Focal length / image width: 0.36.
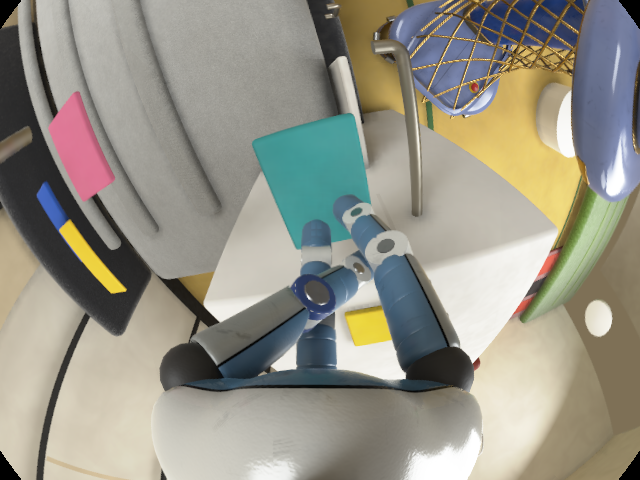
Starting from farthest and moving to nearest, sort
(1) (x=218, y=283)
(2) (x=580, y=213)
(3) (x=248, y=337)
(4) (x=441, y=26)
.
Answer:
1. (2) (x=580, y=213)
2. (4) (x=441, y=26)
3. (1) (x=218, y=283)
4. (3) (x=248, y=337)

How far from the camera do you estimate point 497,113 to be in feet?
2.741

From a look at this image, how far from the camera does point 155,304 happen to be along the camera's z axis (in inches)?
52.51

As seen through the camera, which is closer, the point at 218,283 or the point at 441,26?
the point at 218,283

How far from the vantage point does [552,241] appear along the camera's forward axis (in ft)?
0.695

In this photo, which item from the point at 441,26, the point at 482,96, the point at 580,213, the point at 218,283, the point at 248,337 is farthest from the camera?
the point at 580,213

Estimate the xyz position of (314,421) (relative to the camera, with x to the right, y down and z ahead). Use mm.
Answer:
(-1, 22, 22)

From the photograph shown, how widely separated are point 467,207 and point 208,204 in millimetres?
649

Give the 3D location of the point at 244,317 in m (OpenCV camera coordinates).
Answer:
(-0.022, 0.022, 0.062)

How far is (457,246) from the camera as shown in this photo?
0.790 ft

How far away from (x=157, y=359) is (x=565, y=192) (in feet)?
11.118

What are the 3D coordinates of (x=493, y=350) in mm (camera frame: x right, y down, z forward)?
(2186, 1392, 2094)

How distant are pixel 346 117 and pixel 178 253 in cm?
89.2

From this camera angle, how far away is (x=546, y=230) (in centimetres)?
20.8

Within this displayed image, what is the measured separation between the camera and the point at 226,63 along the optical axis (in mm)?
407

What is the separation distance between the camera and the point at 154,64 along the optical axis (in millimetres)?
358

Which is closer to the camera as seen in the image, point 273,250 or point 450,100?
point 273,250

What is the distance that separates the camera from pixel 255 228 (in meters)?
0.381

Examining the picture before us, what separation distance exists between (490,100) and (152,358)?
7.624 ft

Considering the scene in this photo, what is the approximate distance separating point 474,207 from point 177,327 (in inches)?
76.98

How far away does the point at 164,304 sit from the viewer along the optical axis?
1.424 metres

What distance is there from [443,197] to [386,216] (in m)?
0.102

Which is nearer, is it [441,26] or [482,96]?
[441,26]
